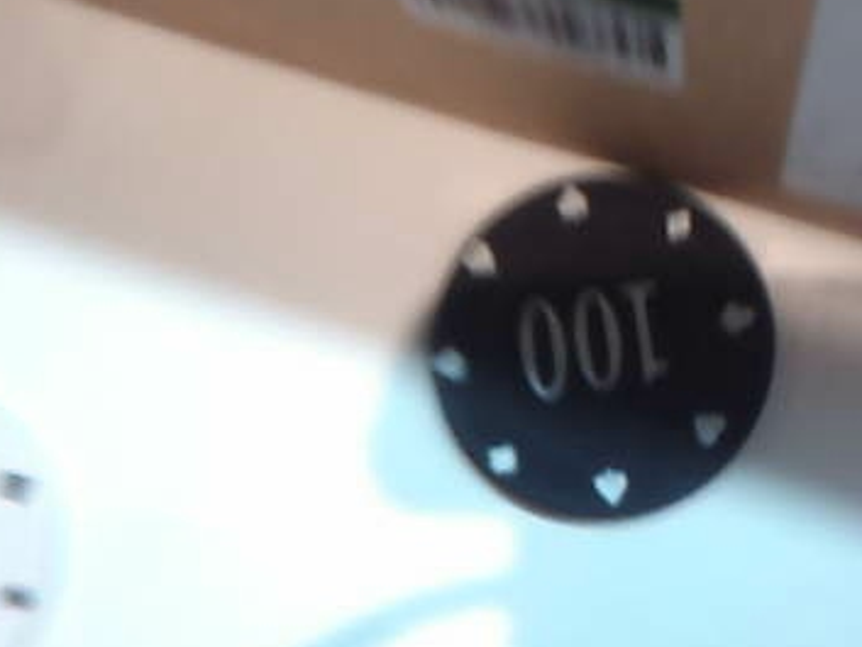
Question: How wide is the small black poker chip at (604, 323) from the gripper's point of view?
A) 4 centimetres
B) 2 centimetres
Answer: A)

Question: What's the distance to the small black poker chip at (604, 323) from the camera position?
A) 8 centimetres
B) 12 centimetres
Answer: B)

